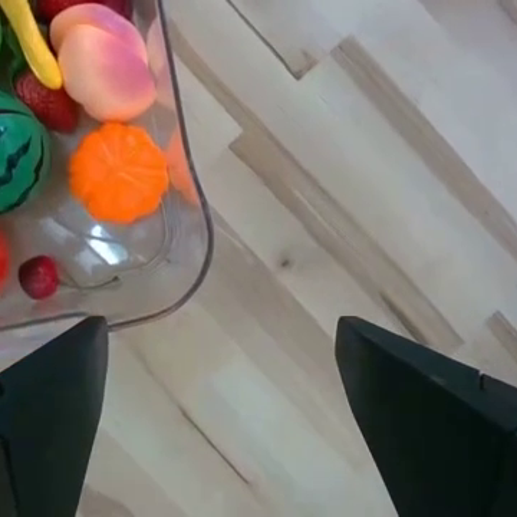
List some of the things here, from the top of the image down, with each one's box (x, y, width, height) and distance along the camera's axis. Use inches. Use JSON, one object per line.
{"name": "pink toy", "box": [59, 24, 98, 98], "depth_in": 8.8}
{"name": "red toy strawberry", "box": [14, 69, 65, 65], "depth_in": 9.7}
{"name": "orange toy pumpkin", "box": [69, 122, 100, 102], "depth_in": 9.1}
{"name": "red toy strawberry", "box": [19, 256, 41, 44], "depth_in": 9.8}

